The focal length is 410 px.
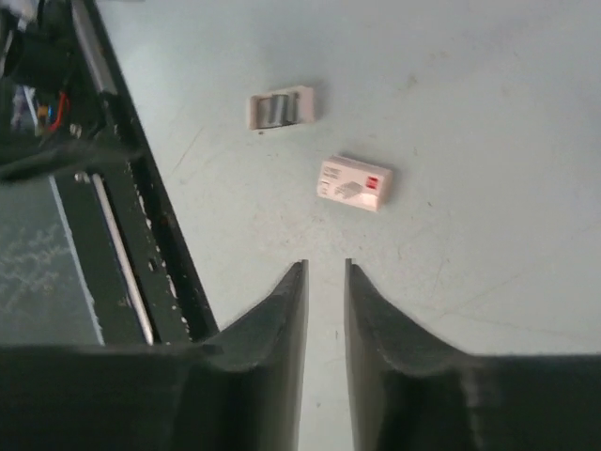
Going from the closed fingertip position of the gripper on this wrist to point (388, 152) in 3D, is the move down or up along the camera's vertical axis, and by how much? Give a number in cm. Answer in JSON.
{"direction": "up", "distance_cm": 7.6}

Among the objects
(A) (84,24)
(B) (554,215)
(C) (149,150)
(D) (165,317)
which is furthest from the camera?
(A) (84,24)

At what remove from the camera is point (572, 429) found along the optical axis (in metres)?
0.028

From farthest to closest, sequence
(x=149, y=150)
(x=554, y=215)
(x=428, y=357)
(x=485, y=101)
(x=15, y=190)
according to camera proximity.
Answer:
(x=15, y=190) → (x=149, y=150) → (x=485, y=101) → (x=554, y=215) → (x=428, y=357)

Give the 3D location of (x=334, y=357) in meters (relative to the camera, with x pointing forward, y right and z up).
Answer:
(0.341, 0.029, -0.111)

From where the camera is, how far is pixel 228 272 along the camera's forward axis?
396mm

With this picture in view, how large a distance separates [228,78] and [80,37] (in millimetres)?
231

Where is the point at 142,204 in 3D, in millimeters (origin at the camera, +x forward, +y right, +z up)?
(452, -171, 23)

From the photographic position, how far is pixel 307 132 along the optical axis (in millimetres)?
361

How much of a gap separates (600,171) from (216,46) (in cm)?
35.6

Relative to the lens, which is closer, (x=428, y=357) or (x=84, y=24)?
(x=428, y=357)

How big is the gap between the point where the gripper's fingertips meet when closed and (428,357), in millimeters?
83

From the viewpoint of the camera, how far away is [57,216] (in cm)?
51.6

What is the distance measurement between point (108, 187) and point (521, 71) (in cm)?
43.3

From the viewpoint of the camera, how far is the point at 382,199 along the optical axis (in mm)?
319

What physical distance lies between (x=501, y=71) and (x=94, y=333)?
0.488 meters

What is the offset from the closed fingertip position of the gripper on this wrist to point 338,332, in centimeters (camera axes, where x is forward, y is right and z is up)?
(19.1, 2.3, -7.3)

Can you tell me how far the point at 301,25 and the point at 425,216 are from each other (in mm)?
207

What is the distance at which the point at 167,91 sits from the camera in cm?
44.3

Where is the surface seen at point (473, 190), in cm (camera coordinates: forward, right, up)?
(29.2, 12.9, 2.6)

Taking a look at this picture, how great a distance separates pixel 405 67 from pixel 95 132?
0.366 m

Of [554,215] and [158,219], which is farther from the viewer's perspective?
[158,219]

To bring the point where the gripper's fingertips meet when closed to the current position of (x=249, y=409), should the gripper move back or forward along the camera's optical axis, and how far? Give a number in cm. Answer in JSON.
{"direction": "back", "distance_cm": 9.9}

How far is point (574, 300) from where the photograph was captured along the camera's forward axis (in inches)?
10.19

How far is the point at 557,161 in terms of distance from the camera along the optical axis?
266mm

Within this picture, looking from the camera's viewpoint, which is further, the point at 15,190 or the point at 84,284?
the point at 15,190

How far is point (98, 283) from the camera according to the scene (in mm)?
476
